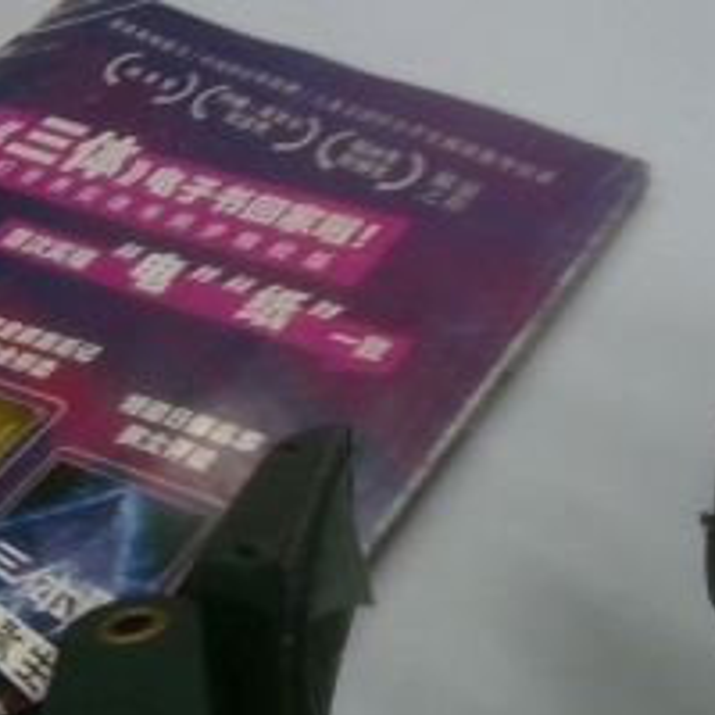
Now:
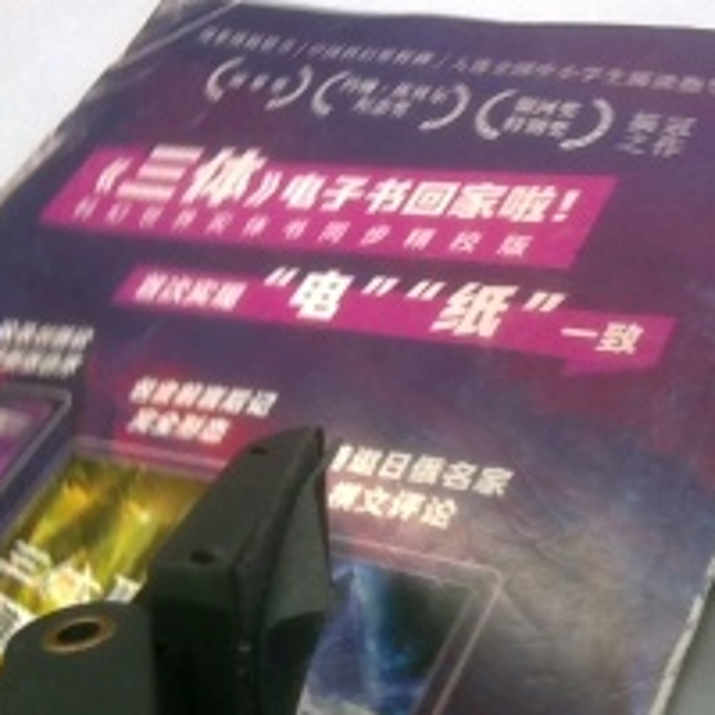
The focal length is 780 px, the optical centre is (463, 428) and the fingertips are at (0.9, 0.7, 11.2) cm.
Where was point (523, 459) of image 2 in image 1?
[275, 428]
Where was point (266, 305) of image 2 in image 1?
[110, 272]
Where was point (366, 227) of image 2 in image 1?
[208, 222]
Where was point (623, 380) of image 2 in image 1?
[364, 381]
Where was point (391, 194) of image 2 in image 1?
[235, 199]
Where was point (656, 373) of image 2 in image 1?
[389, 379]
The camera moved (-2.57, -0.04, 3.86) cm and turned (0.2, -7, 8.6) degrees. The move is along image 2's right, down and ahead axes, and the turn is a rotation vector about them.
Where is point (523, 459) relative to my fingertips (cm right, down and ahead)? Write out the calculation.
Match in image 1: (275, 428)
Lens distortion: small
Without the rotation = (275, 428) rotated by (-0.2, 7, -8.6) degrees = (375, 451)
Parallax in x = 375 - 523 = -148 px
Pixels from centre = 375 - 463 = -88 px
Depth = (focal length * move right - pixels from centre * move ahead) / parallax = (780 * (-2.57) - (-88) * 3.86) / (-148) = (-2004.6 - (-339.68)) / (-148) = -1664.92 / (-148) = 11.2 cm
Right of the camera = (x - centre x) * depth / focal length = (523 - 463) * 11.2 / 780 = 0.9 cm
Down from the camera = (y - centre y) * depth / focal length = (459 - 428) * 11.2 / 780 = 0.4 cm
From the fingertips = (right, down, depth) - fingertips = (0.9, 0.4, 11.2) - (0.9, 0.7, 11.2) = (0.0, -0.3, 0.0) cm
Is that point where the fingertips would close? yes
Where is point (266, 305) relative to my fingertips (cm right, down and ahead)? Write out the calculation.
Match in image 1: (110, 272)
Lens distortion: small
Without the rotation = (110, 272) rotated by (-0.2, 7, -8.6) degrees = (201, 327)
Parallax in x = 201 - 266 = -65 px
Pixels from centre = 201 - 463 = -262 px
Depth = (focal length * move right - pixels from centre * move ahead) / parallax = (780 * (-2.57) - (-262) * 3.86) / (-65) = (-2004.6 - (-1011.32)) / (-65) = -993.28 / (-65) = 15.3 cm
Right of the camera = (x - centre x) * depth / focal length = (266 - 463) * 15.3 / 780 = -3.9 cm
Down from the camera = (y - centre y) * depth / focal length = (305 - 428) * 15.3 / 780 = -2.4 cm
From the fingertips = (right, down, depth) - fingertips = (-3.9, -2.4, 15.3) - (0.9, 0.7, 11.2) = (-4.8, -3.1, 4.1) cm
Is that point where the fingertips would close? no
